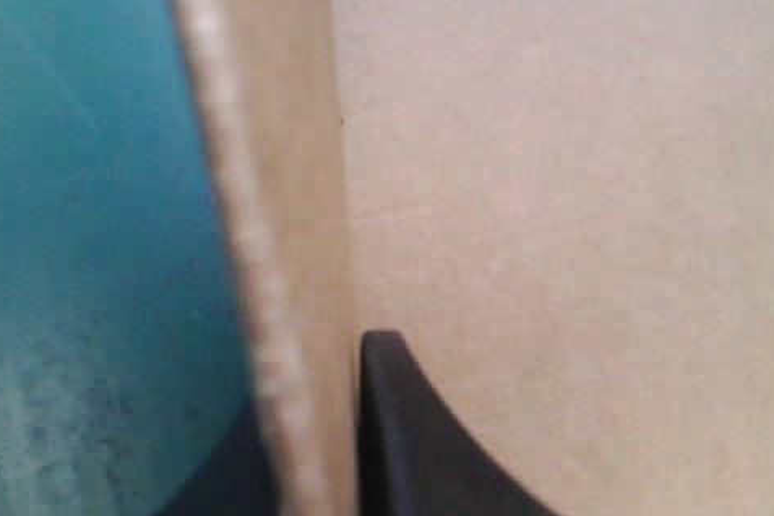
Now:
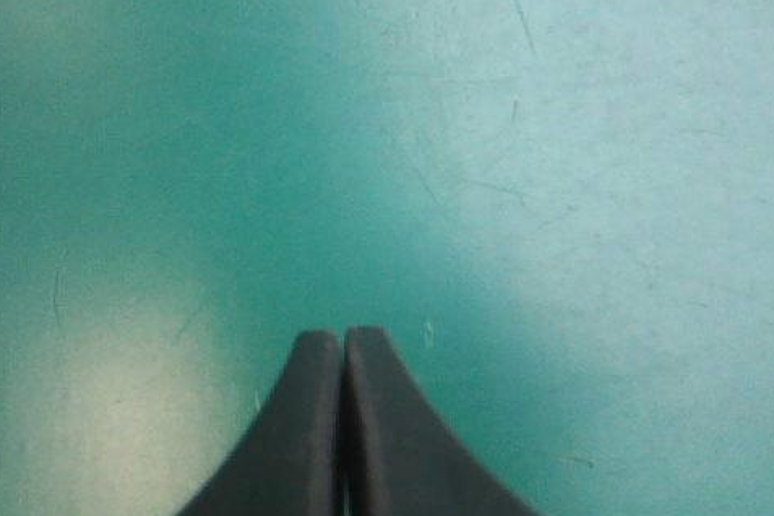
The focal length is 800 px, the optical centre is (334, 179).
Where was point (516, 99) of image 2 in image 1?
out of view
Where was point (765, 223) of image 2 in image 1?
out of view
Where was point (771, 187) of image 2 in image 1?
out of view
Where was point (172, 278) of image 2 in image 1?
out of view
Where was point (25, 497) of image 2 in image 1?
out of view
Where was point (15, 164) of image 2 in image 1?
out of view
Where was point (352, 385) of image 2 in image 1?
on the gripper
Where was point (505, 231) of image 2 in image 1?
out of view
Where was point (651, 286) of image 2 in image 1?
out of view
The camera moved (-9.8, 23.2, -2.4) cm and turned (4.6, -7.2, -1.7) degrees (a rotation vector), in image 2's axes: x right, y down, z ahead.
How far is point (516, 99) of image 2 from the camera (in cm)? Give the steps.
In image 1: out of view, so can't triangulate
Depth by eye ≈ 23.3 cm
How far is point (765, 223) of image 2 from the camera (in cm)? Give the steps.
In image 1: out of view, so can't triangulate
Depth by eye ≈ 21.9 cm
